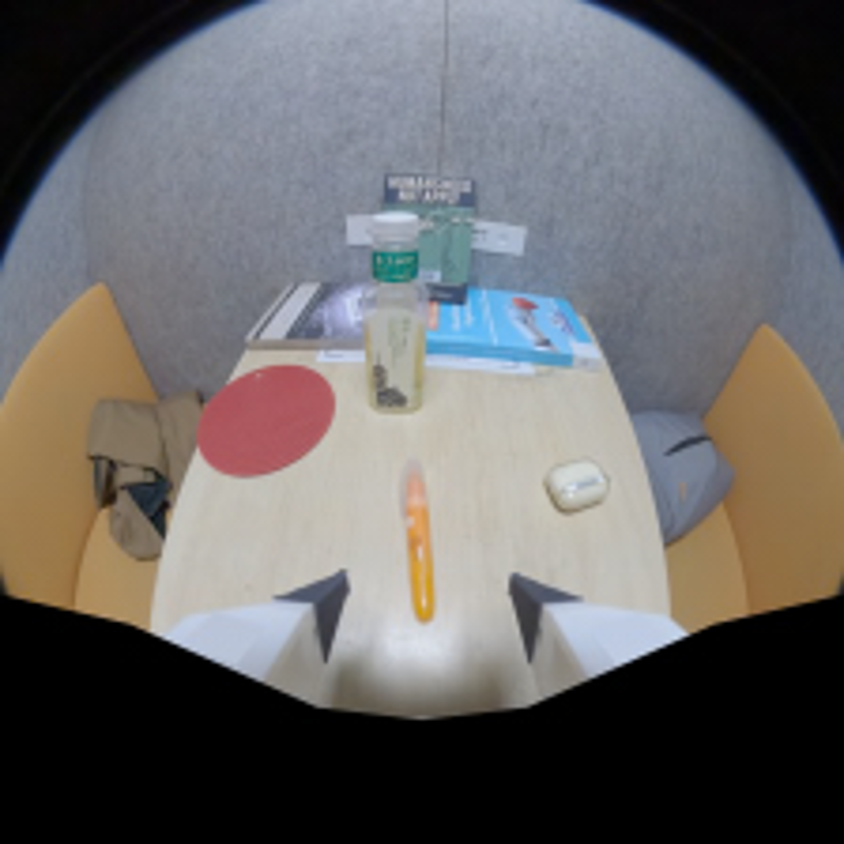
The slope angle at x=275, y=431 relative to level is 1 deg.
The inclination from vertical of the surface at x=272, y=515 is 90 deg.
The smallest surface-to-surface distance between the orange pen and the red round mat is 10 cm.
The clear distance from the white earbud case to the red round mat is 22 cm.
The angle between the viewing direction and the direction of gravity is 44 deg.
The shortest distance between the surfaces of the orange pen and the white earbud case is 11 cm.
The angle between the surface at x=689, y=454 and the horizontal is 11 deg.
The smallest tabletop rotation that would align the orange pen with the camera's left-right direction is 88 deg.
